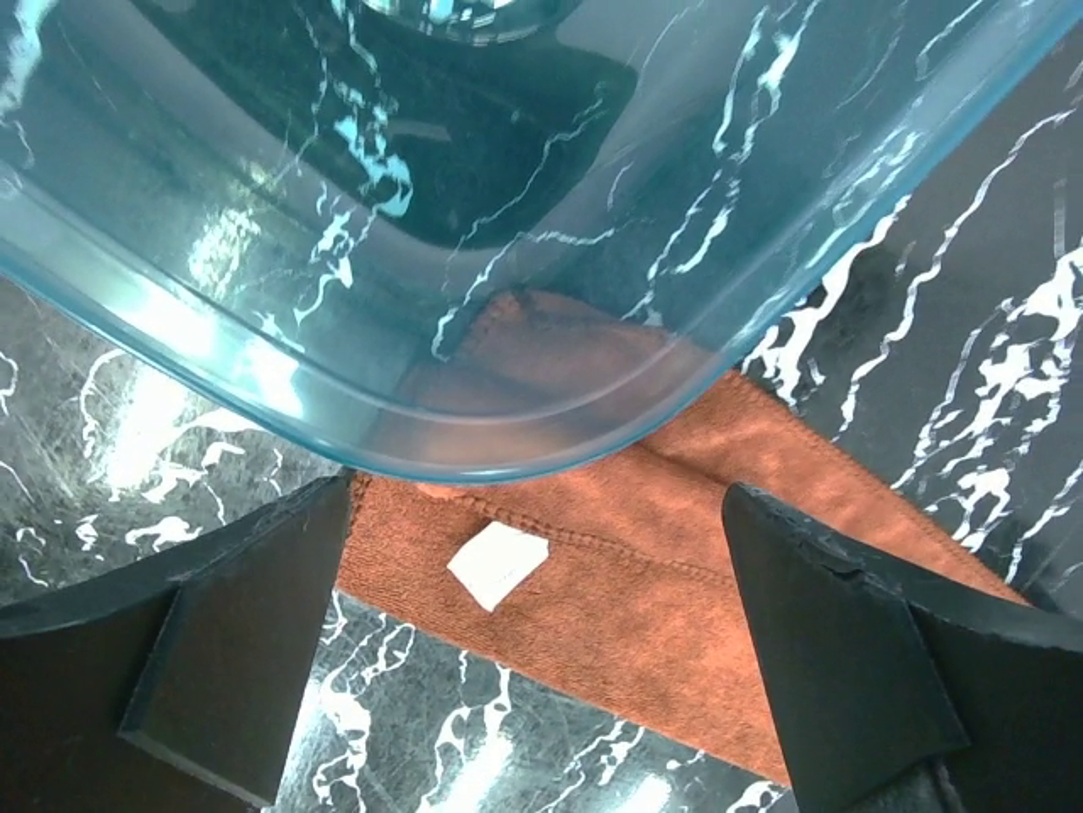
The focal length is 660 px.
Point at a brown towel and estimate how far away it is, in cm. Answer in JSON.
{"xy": [626, 622], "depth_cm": 27.3}
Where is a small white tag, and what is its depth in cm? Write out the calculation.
Position in the image: (494, 563)
Opposite edges: (467, 589), (524, 533)
Size in pixels = √((524 − 467)² + (589 − 533)²) = 80 px
True size ≈ 2.8 cm
Distance = focal length × true size ÷ size in pixels = 660 × 2.8 ÷ 80 = 23.1 cm
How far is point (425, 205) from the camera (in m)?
0.206
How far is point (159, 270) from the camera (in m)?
0.198
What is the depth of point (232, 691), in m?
0.095
